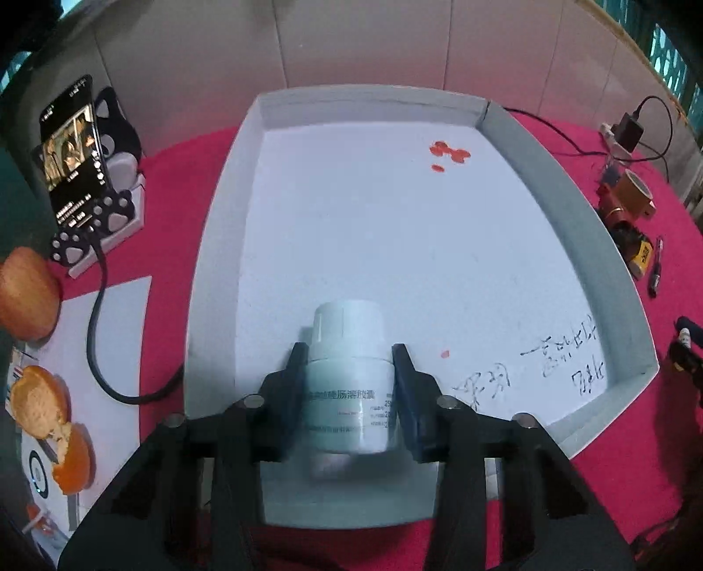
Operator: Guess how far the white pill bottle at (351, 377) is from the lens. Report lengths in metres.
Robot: Around 0.090 metres.
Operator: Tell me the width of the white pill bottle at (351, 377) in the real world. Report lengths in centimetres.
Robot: Around 3.3 centimetres.
